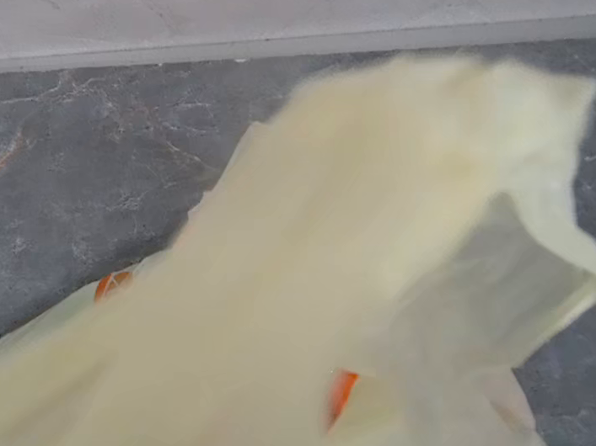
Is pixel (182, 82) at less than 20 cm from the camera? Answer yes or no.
no
